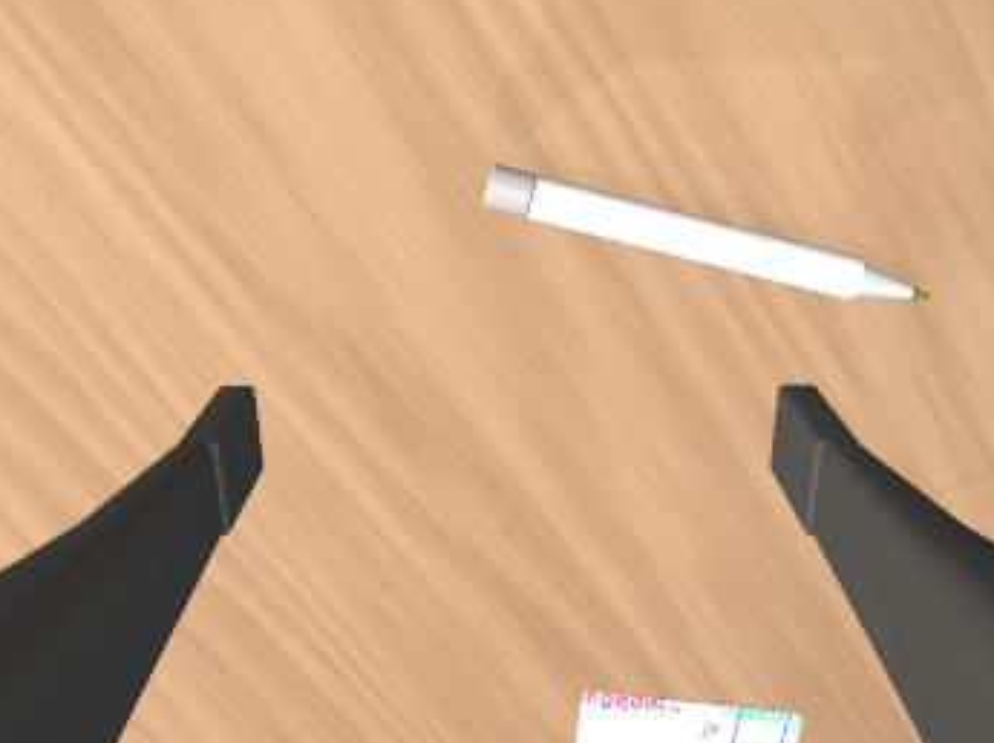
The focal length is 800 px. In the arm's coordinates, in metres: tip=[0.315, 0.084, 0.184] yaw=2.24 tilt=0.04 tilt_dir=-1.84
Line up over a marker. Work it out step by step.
Marker: at (690, 237)
Going straight down, the gripper lands at: (521, 254)
Gap right in the picture: about 0.051 m
Gap up in the picture: about 0.010 m
Picture right, in the arm's axes = (cos(yaw), sin(yaw)) = (cos(2.24), sin(2.24)) = (-0.620, 0.784)
Picture up, in the arm's axes = (-sin(yaw), cos(yaw)) = (-0.784, -0.620)
Move = gap right * picture right + gap up * picture up = 0.051 * (-0.620, 0.784) + 0.010 * (-0.784, -0.620) = (-0.039, 0.034) m
Goal = tip + move = (0.315, 0.084) + (-0.039, 0.034) = (0.276, 0.118) m
Distance to move = sqrt((-0.039)^2 + 0.034^2) = 0.052 m
Lined up before moving (within 0.02 m)? 0.052 >= 0.02, so no
